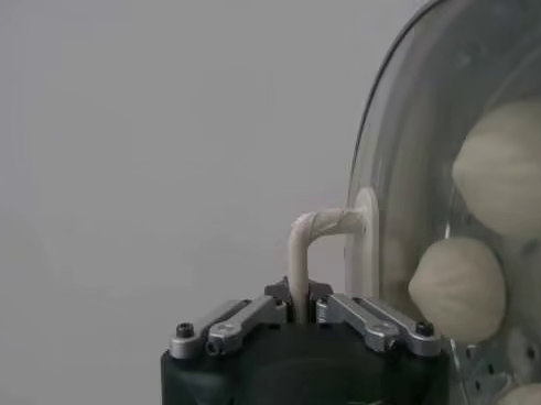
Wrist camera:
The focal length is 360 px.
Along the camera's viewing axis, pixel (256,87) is 49.3 centimetres out.
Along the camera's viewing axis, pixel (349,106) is 49.4 centimetres out.
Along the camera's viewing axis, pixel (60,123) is 46.0 centimetres out.
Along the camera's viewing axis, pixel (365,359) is 13.8 centimetres out.
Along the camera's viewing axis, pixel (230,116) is 48.9 centimetres out.
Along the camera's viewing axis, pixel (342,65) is 49.7 centimetres out.
